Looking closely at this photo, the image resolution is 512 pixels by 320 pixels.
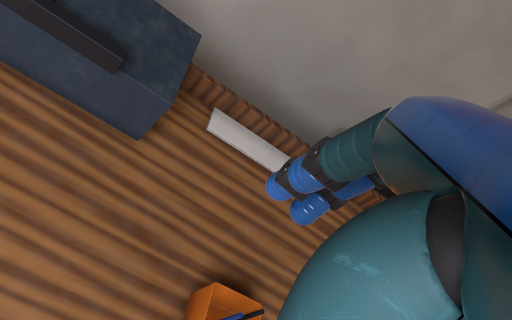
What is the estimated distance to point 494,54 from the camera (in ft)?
6.97

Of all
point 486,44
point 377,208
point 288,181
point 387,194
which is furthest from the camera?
point 387,194

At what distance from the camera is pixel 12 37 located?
0.89 metres

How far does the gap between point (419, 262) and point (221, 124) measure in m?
1.18

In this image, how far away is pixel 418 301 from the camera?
0.258 ft

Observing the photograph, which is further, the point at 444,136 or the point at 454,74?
the point at 454,74

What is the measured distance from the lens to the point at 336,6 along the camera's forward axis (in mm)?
2079

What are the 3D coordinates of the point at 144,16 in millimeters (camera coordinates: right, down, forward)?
(-248, -319, 1013)

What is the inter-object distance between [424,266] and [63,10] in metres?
0.88

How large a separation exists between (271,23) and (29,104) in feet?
4.87

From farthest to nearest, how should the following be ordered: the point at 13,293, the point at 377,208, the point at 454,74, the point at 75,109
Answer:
the point at 454,74 → the point at 75,109 → the point at 13,293 → the point at 377,208

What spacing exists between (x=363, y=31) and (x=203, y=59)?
84.7 cm

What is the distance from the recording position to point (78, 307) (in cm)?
82.8

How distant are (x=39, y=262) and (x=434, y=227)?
0.87 meters

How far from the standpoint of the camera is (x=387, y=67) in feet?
7.49

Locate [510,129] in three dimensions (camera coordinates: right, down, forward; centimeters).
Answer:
(5.0, -0.6, 8.9)

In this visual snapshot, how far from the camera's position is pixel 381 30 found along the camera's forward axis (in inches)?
83.94

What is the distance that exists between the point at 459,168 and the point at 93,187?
941mm

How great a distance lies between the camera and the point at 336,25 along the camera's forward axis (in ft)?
7.07

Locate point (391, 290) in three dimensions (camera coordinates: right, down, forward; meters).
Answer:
(0.024, 0.023, 0.080)

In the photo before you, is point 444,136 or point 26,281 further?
point 26,281

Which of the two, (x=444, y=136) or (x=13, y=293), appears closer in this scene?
(x=444, y=136)

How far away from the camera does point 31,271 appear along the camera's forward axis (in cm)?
80.6
